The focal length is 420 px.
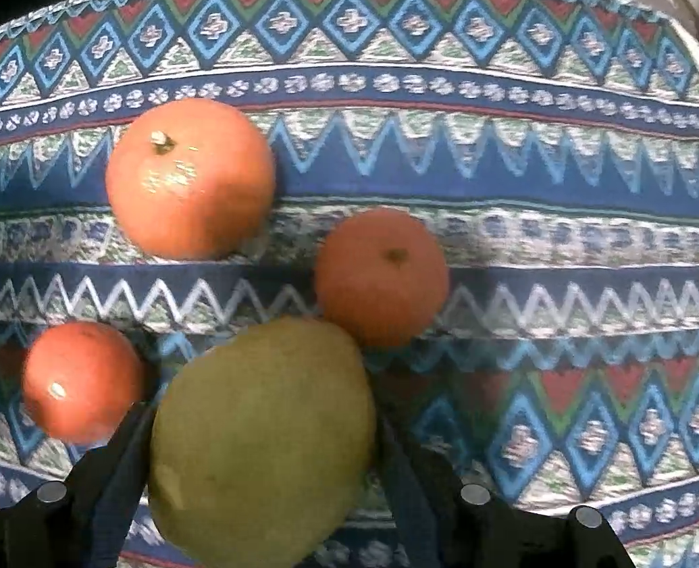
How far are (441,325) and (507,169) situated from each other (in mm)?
81

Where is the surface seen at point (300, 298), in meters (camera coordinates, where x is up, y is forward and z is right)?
(-0.006, 0.167, -0.020)

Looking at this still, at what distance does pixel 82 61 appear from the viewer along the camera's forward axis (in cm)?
18.4

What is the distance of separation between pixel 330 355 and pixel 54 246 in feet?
0.503

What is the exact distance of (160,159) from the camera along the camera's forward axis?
0.124 meters

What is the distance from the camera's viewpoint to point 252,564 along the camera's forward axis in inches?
3.12

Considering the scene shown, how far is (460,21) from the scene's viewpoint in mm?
194

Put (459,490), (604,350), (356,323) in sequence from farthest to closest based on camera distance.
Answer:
(604,350), (356,323), (459,490)

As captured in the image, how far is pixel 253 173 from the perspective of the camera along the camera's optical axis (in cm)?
13.8

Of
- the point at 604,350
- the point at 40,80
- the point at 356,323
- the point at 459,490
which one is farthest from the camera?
the point at 40,80

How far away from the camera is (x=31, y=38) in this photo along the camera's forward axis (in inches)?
7.07

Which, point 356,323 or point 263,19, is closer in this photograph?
point 356,323

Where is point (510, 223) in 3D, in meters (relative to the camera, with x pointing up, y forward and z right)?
(0.027, 0.175, 0.073)

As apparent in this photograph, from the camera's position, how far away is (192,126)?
129 mm

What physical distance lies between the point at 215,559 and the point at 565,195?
0.200 meters

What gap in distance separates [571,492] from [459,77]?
19.8 centimetres

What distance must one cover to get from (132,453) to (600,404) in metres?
0.178

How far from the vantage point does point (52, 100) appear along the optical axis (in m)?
0.182

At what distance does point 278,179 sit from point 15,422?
0.170 meters

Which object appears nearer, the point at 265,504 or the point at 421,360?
the point at 265,504

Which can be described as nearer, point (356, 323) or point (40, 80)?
point (356, 323)

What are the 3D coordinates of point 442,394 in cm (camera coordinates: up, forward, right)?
(-4.2, 15.7, 3.7)

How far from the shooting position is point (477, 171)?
0.597 feet
